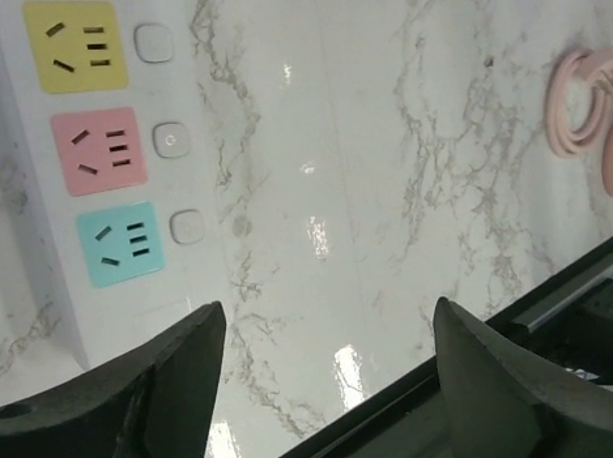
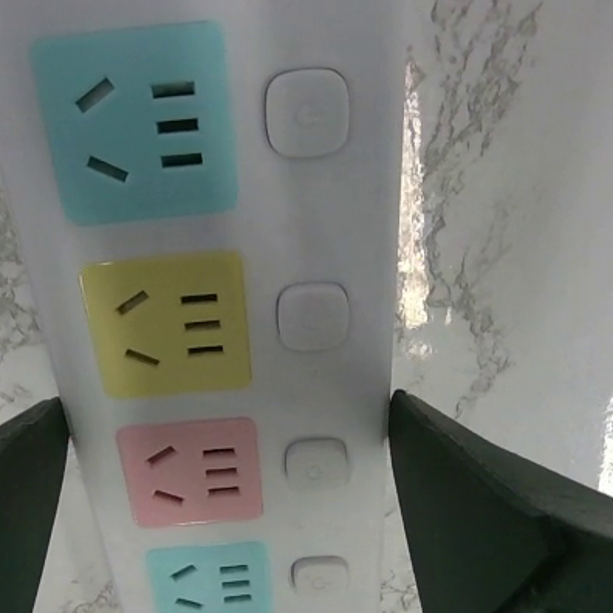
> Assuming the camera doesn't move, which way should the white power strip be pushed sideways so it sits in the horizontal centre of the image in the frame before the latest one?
Right.
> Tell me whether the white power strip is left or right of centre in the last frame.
Left.
